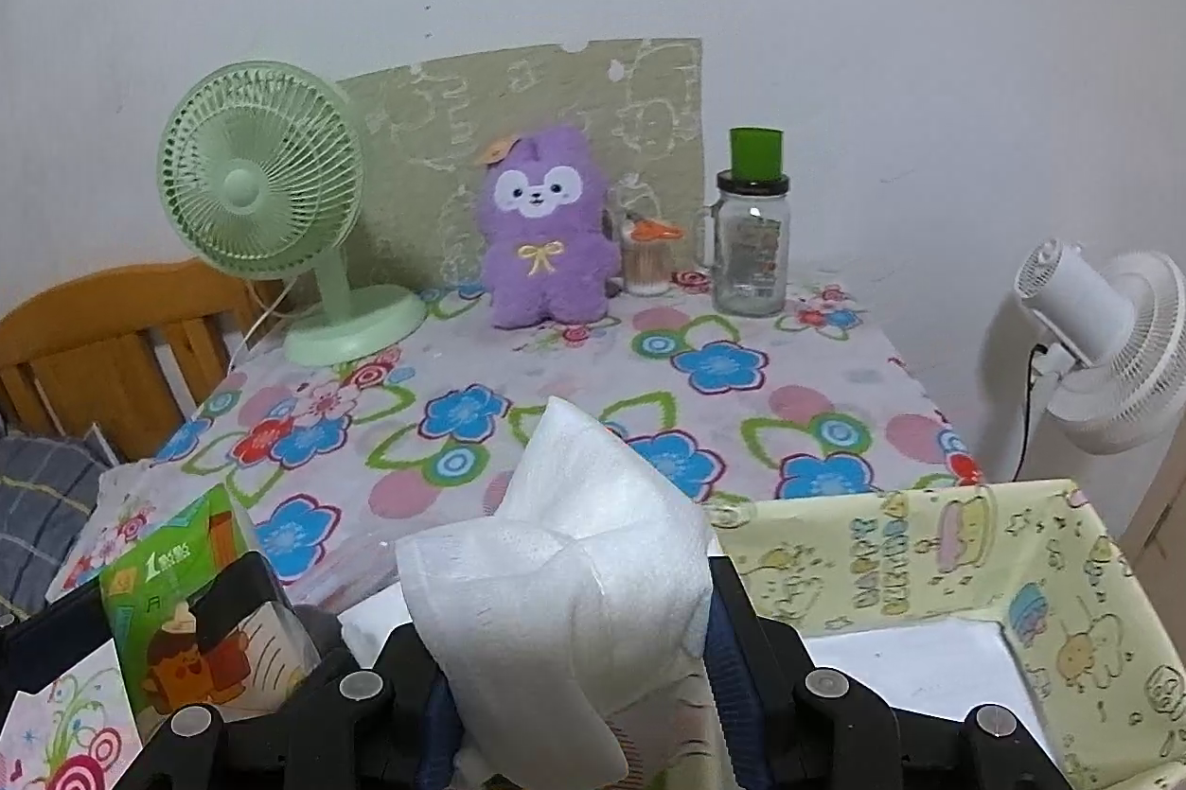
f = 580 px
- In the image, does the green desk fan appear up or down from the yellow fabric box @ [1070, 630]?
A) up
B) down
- A
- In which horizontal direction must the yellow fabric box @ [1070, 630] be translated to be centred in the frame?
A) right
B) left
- B
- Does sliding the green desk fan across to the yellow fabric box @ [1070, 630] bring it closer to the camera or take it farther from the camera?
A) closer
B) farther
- A
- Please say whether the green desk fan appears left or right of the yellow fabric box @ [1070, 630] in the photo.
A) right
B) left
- B
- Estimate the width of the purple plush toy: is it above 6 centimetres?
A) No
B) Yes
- B
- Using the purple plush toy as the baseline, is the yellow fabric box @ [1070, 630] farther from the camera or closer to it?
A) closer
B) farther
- A
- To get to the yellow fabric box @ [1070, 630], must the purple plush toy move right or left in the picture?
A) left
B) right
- B
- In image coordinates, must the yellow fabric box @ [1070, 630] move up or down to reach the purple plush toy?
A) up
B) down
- A
